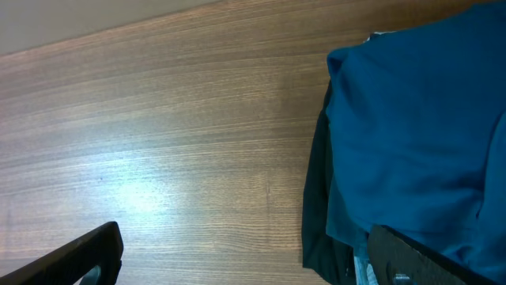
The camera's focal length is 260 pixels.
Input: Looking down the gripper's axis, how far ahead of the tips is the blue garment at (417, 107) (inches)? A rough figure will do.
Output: approximately 5 in
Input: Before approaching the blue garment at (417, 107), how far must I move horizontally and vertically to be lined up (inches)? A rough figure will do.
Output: 5 in to the right and 0 in up
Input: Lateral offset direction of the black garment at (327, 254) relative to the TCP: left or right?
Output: right
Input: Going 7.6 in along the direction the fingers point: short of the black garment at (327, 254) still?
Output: no
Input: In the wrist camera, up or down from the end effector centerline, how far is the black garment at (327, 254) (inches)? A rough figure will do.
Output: 7 in down
